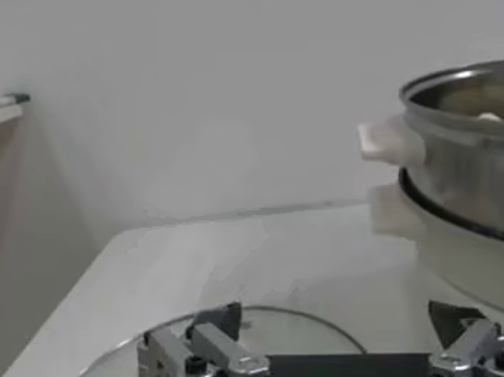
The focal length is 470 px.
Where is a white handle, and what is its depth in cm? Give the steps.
Location: (390, 144)
Opposite edges: (359, 141), (423, 141)
Apparent size = 423 - 359 = 64 px
Real size ≈ 4.9 cm
Depth = focal length · real size / apparent size = 470 · 4.9 / 64 = 36.0 cm
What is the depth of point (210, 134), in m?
0.691
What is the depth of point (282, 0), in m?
0.625
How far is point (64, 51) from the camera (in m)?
0.643
